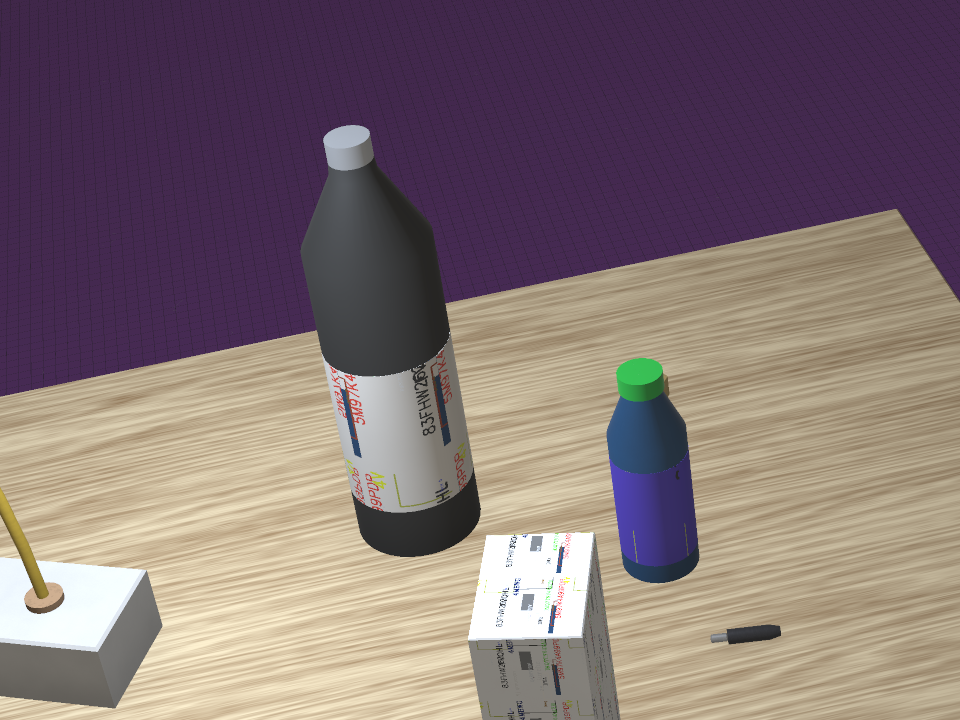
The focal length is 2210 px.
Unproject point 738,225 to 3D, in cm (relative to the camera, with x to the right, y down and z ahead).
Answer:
(42.2, -22.0, 360.3)

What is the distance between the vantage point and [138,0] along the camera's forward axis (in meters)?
4.662

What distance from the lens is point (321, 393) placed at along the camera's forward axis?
1.721 m

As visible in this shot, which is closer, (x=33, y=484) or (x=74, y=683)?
(x=74, y=683)

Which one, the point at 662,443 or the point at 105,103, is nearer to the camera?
the point at 662,443

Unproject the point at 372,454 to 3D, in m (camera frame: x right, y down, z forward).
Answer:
(-0.073, 0.064, 1.495)

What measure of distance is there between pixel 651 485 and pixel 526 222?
2.288m

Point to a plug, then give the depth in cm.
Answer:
(747, 634), 141.7 cm

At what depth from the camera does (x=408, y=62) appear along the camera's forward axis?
4.251m

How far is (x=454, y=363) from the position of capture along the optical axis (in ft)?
4.906

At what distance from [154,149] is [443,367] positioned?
8.906 ft

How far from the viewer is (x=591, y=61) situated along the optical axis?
415.1cm

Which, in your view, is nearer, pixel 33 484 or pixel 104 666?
pixel 104 666

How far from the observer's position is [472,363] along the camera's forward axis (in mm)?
1727

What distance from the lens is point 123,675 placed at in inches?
57.45

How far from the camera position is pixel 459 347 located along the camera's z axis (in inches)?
68.82

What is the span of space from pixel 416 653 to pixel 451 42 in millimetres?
2953

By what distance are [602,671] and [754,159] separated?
8.396 feet
